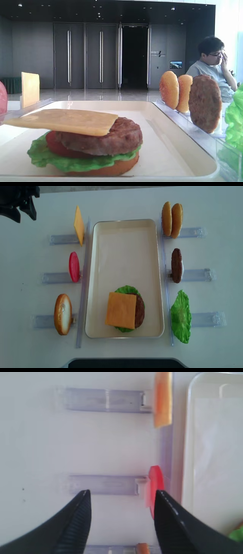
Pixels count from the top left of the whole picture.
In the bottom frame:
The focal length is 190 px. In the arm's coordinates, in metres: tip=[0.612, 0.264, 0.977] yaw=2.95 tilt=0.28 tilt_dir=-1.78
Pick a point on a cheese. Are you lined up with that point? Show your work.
Cheese: at (162, 398)
Where the gripper would land: (120, 461)
Error right in the picture ≈ 0.051 m
Error up in the picture ≈ 0.087 m
Picture right, in the arm's axes = (cos(yaw), sin(yaw)) = (cos(2.95), sin(2.95)) = (-0.982, 0.190)
Picture up, in the arm's axes = (-sin(yaw), cos(yaw)) = (-0.190, -0.982)
Move = error right × picture right + error up × picture up = 0.051 × (-0.982, 0.190) + 0.087 × (-0.190, -0.982) = (-0.067, -0.076) m
New position = tip + move = (0.612, 0.264) + (-0.067, -0.076) = (0.545, 0.188) m
Distance to move = √((-0.067)² + (-0.076)²) = 0.101 m
Lined up (within 0.02 m)? 0.101 ≥ 0.02, so no
